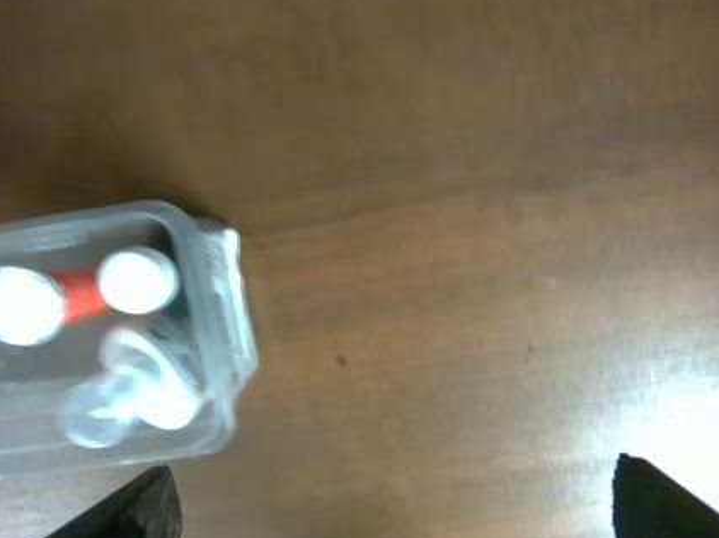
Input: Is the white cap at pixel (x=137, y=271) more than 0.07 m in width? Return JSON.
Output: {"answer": false}
